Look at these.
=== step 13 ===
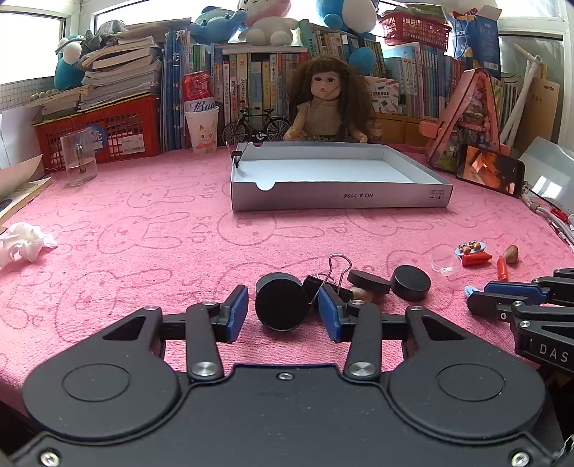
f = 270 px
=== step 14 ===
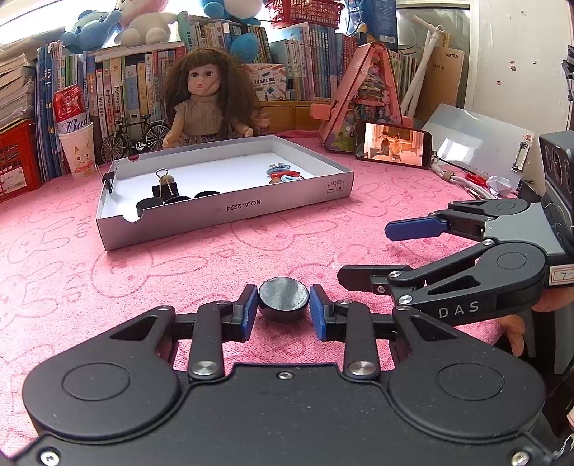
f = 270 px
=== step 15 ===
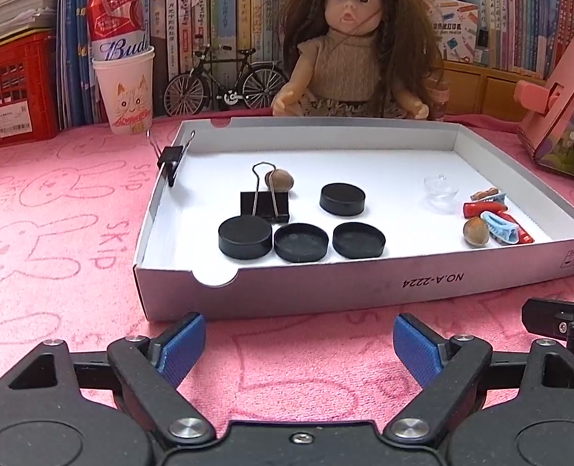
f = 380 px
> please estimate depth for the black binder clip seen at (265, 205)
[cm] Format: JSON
{"estimate_cm": 25.8}
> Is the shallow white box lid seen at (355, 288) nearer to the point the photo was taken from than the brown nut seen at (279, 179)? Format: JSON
{"estimate": true}
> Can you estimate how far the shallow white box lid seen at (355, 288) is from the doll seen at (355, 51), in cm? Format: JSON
{"estimate_cm": 32.3}
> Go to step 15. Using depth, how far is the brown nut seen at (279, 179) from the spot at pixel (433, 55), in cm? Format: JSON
{"estimate_cm": 26.3}
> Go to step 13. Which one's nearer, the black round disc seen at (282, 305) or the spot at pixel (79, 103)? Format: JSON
{"estimate": "black round disc seen at (282, 305)"}
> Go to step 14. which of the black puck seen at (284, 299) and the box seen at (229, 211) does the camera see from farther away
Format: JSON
{"estimate": "box"}
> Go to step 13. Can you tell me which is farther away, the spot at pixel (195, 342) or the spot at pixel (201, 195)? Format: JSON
{"estimate": "spot at pixel (201, 195)"}
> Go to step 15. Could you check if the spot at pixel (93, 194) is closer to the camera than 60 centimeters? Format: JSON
{"estimate": true}
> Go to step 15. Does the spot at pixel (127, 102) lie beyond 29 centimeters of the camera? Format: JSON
{"estimate": true}
